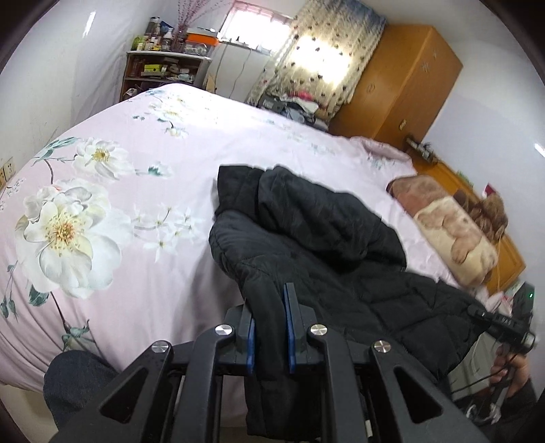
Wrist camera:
[INFO] estimated depth of pixel x=232, y=75: 162.4cm
[INFO] farthest of pixel x=406, y=203 and pixel x=301, y=135: pixel x=301, y=135
[INFO] range to pixel x=324, y=178: 73.6cm
[INFO] pixel x=170, y=88 vs pixel x=362, y=237 farther: pixel x=170, y=88
[INFO] pixel x=147, y=183 camera range: 34.5cm
